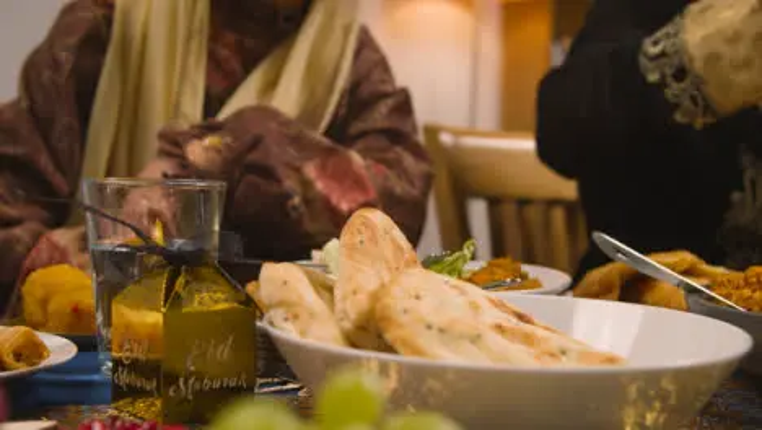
Input: Range to the naan bread at 471,324? Tell me briefly.
Output: I'd say 0.83 m.
Input: Check: the drinking glass nearer than 0.7 m to camera? Reply YES or NO.
Output: NO
Input: Depth of the gold embroidered cuff at 676,75 from the viewer? Tell me briefly.
Output: 1.82 m.
Input: Tell me: the surface at 70,67 or the white ceramic dish at 536,271, which is nearer the camera? Tell me briefly.
Output: The white ceramic dish at 536,271, I think.
Input: I want to know how far the silver serving spoon is from the camera. Tell me briefly.
Output: The camera is 1.14 m from the silver serving spoon.
Input: Given 2.3 m, is the surface at 666,337 nearer the camera than that? Reply YES or NO.
Output: YES
